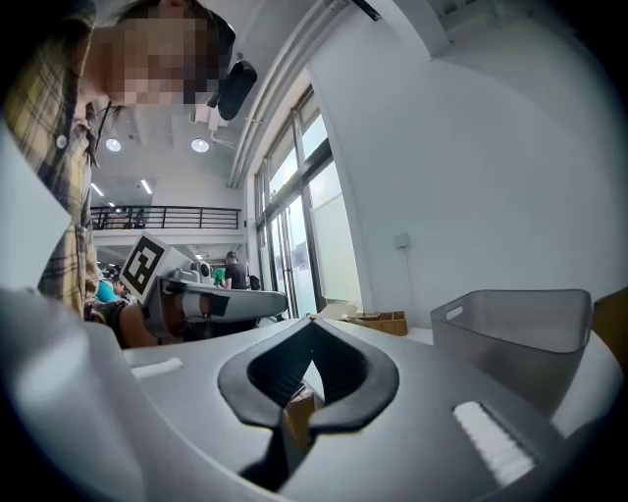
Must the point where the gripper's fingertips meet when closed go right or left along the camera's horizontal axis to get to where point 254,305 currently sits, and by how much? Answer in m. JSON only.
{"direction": "left", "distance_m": 0.051}

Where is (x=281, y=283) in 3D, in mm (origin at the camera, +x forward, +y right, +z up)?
(3041, -724, -791)

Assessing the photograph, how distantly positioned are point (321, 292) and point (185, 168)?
5.991 m

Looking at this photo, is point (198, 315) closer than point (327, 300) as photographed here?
Yes

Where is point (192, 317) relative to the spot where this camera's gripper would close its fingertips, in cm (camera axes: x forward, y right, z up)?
(0.5, -11.2, -1.5)

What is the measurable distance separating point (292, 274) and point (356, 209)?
6.134 feet

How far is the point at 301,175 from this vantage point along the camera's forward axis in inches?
84.04

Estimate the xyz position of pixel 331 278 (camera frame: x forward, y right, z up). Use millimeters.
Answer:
(1855, 202, -413)

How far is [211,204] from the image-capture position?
14.528 ft

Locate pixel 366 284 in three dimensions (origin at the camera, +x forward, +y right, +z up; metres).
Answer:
(1.024, 0.371, -0.278)

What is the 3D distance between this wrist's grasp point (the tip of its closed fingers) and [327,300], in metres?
1.980

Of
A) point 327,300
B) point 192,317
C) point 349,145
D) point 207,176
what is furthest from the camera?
point 207,176

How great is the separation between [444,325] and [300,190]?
2.305 meters

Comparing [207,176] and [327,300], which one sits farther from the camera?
[207,176]

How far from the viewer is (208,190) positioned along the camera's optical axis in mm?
4366

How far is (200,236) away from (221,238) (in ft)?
2.339

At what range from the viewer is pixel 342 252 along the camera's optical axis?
1673mm

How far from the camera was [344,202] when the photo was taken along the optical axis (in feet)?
3.855

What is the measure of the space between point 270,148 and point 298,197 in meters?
2.450

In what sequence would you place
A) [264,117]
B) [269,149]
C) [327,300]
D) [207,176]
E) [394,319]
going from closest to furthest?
[394,319] < [327,300] < [264,117] < [269,149] < [207,176]

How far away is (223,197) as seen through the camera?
4691 millimetres

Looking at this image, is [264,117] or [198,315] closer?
[198,315]

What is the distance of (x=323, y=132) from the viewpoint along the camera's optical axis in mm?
1965

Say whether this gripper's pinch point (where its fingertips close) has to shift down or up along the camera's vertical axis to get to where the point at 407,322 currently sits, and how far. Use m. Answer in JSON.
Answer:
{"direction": "down", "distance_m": 0.423}

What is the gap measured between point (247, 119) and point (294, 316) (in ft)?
14.817

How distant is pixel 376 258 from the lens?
981 millimetres

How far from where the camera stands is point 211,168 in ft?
14.271
